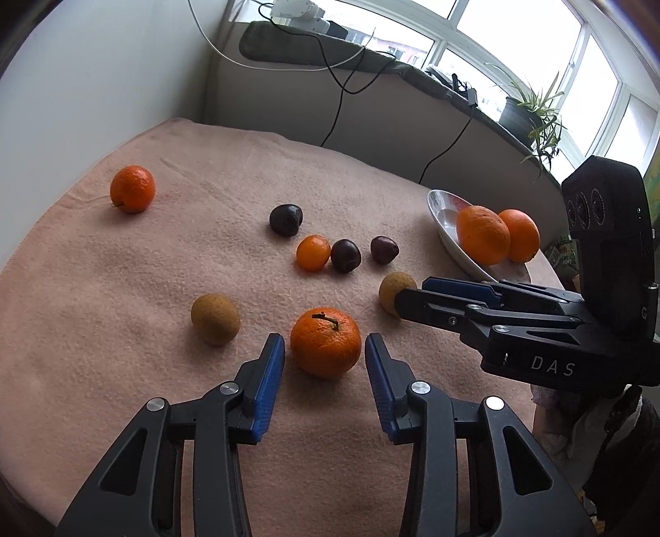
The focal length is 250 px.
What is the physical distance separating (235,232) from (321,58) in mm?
398

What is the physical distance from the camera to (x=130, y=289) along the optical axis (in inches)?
4.69

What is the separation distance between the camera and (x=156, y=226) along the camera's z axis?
15.8 centimetres

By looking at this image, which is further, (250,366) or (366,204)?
(366,204)

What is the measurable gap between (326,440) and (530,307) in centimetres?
15.2

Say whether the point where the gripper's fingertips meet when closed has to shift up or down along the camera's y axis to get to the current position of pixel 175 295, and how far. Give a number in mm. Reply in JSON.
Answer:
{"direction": "up", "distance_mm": 23}

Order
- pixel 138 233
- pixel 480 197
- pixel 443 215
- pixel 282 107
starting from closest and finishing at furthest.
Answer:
pixel 138 233 → pixel 443 215 → pixel 282 107 → pixel 480 197

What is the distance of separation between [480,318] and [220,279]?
14.6 cm

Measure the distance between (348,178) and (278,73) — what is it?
285mm

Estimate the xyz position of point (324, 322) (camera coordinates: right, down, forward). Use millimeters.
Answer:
(0, 23, 120)

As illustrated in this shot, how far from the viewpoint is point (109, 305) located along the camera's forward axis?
10.6 cm

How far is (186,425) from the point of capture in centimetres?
6.1

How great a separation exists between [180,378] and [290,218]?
13.6 cm

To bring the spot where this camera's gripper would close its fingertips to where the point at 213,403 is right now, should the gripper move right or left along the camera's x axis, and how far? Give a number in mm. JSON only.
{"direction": "left", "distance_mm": 36}

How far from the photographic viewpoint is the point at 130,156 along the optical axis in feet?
0.647

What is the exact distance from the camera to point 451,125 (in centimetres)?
42.6

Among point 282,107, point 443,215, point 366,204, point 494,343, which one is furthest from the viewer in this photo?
point 282,107

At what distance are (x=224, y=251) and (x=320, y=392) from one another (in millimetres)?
112

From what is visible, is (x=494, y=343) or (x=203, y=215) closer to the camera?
(x=494, y=343)

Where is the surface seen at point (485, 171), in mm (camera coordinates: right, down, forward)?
(399, -257, 500)

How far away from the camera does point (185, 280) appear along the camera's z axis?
0.138 metres

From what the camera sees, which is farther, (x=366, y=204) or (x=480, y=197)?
(x=480, y=197)

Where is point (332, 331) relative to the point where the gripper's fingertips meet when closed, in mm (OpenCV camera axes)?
(4, -8, -13)

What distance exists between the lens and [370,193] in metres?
0.294

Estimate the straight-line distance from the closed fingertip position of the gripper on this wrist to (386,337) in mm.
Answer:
50

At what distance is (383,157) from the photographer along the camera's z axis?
19.08 inches

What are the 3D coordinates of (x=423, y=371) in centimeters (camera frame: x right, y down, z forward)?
(6.4, 6.3, 14.8)
